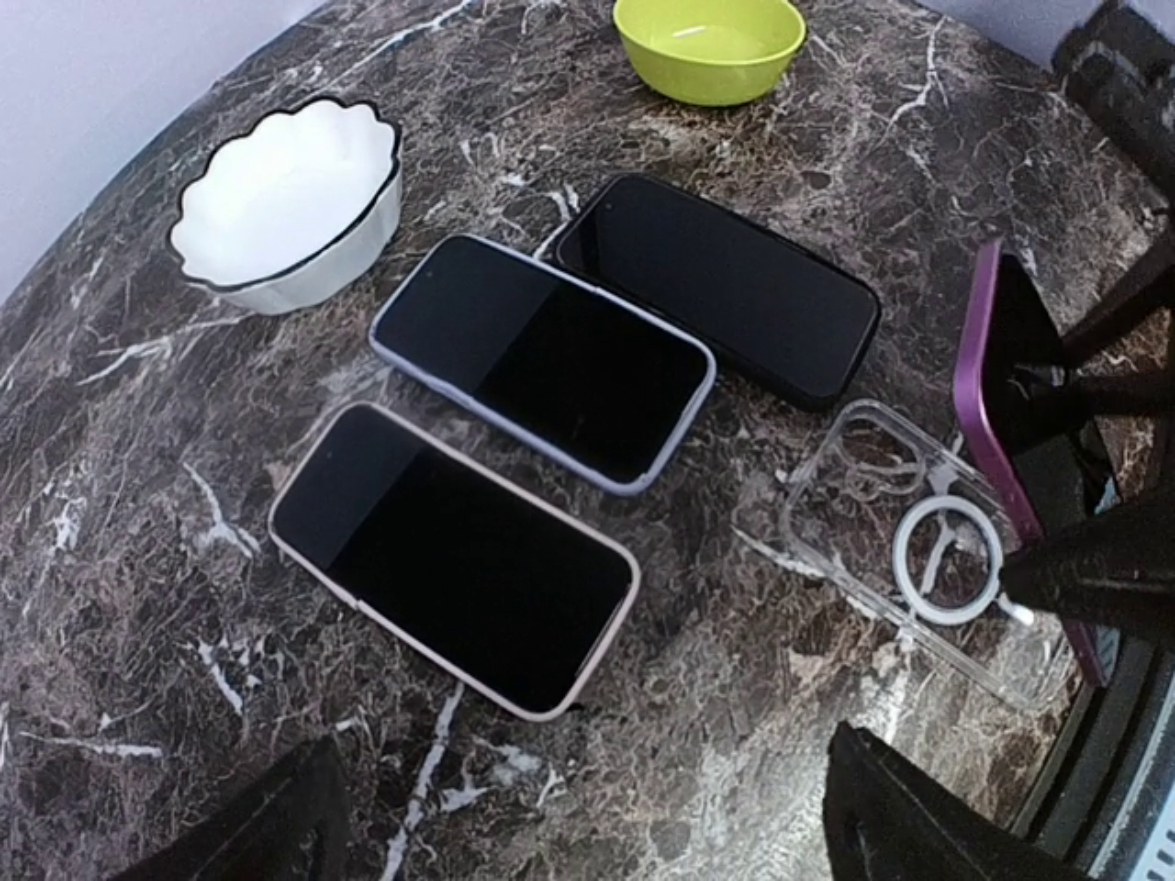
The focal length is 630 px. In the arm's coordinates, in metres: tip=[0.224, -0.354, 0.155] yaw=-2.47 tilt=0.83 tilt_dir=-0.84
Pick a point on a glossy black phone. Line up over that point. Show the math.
Glossy black phone: pixel (511, 595)
Where the gripper would land: (607, 733)
Gap right in the image ≈ -0.035 m
Gap up in the image ≈ 0.052 m
Image right, in the arm's axes = (cos(yaw), sin(yaw)) = (cos(-2.47), sin(-2.47)) = (-0.783, -0.622)
Image up, in the arm's axes = (-sin(yaw), cos(yaw)) = (0.622, -0.783)
Move = gap right × image right + gap up × image up = -0.035 × (-0.783, -0.622) + 0.052 × (0.622, -0.783) = (0.060, -0.019) m
Goal = tip + move = (0.224, -0.354) + (0.060, -0.019) = (0.284, -0.373) m
Distance to move = √(0.060² + (-0.019)²) = 0.063 m
Lined up to begin with (within 0.02 m)? 0.063 ≥ 0.02, so no
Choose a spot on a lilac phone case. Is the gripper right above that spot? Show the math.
Lilac phone case: pixel (988, 454)
Where the gripper would land: (607, 733)
Gap right in the image ≈ 0.086 m
Gap up in the image ≈ 0.055 m
Image right, in the arm's axes = (cos(yaw), sin(yaw)) = (cos(-2.47), sin(-2.47)) = (-0.783, -0.622)
Image up, in the arm's axes = (-sin(yaw), cos(yaw)) = (0.622, -0.783)
Move = gap right × image right + gap up × image up = 0.086 × (-0.783, -0.622) + 0.055 × (0.622, -0.783) = (-0.033, -0.097) m
Goal = tip + move = (0.224, -0.354) + (-0.033, -0.097) = (0.191, -0.451) m
Distance to move = √((-0.033)² + (-0.097)²) = 0.102 m
Lined up (within 0.02 m)? 0.102 ≥ 0.02, so no
